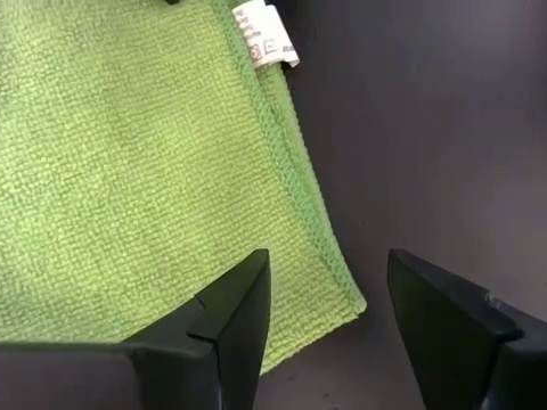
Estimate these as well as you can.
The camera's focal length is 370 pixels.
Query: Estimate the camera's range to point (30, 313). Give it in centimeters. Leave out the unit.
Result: 12.0
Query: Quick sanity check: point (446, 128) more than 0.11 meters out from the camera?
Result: Yes.
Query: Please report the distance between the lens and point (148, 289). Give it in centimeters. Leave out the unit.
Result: 12.5
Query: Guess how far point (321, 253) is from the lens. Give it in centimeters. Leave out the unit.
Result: 13.1
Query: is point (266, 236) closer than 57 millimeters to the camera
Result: No.
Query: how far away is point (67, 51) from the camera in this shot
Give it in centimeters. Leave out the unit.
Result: 12.6
